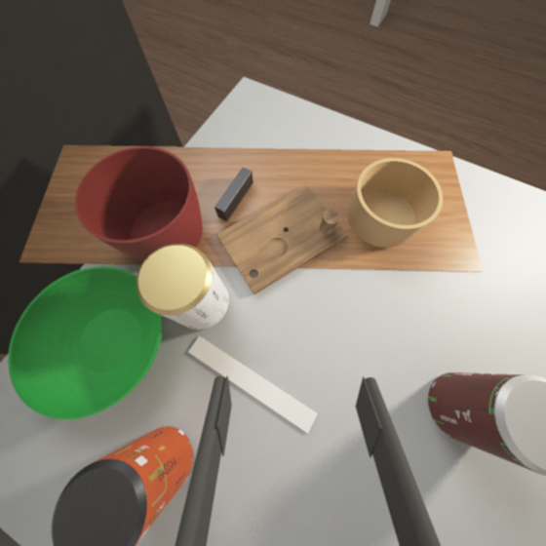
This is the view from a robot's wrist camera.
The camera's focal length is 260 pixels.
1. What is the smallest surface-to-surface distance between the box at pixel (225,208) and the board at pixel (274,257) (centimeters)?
1.4 cm
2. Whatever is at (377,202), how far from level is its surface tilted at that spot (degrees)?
0°
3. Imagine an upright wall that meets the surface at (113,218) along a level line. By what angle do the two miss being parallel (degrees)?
9°
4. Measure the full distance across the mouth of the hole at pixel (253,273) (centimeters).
1.3 cm
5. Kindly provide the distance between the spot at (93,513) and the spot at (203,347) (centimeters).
17.2 cm
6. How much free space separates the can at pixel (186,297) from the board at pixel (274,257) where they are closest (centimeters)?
2.8 cm
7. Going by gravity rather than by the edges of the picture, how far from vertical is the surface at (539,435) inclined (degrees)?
90°
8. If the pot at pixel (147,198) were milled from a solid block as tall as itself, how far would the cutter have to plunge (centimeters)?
9.3 cm
